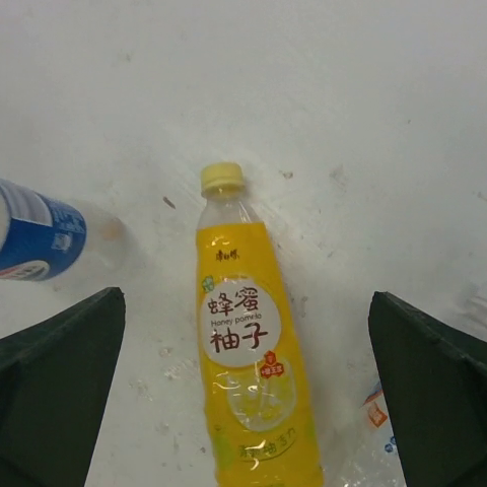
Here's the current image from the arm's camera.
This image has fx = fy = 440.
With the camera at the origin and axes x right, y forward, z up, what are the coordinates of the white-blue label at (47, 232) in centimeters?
(-11.1, 23.4, 0.5)
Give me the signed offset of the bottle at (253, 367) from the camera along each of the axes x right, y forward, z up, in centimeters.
(-0.1, 26.2, -7.4)
